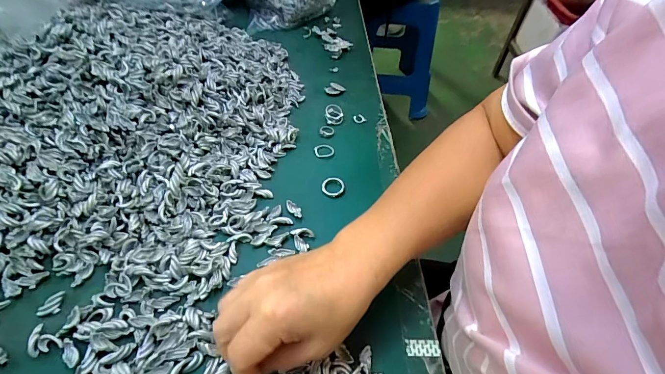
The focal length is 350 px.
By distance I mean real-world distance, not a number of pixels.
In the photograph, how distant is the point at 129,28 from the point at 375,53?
134.1 centimetres

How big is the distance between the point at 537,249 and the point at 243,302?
183 millimetres

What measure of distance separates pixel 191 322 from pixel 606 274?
0.927 feet

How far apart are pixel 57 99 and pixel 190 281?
0.262 meters

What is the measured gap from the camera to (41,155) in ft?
1.147

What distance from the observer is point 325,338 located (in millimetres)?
239

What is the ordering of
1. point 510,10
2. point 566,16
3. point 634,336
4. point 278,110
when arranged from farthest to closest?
1. point 510,10
2. point 566,16
3. point 278,110
4. point 634,336

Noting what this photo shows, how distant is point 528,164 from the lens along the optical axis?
199 mm

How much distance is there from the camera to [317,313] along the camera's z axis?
0.750 feet

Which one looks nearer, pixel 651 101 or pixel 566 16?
pixel 651 101

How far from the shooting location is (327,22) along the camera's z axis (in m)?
0.632

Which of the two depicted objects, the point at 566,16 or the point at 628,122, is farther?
the point at 566,16

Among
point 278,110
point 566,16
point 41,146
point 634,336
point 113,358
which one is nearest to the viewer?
point 634,336

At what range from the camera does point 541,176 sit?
0.194 m

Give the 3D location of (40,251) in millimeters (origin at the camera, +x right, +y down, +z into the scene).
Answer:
(-263, 58, 319)

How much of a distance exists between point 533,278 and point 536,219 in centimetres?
3.2

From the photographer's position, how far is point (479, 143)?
0.956ft

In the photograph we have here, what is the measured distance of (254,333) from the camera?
0.725 feet

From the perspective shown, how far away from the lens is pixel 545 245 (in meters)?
0.190

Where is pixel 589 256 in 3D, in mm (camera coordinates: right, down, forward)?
(125, 34, 173)

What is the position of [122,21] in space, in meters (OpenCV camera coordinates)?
(-0.268, -0.211, 0.453)

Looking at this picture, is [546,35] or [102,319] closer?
[102,319]

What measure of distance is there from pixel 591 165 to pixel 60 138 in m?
0.449
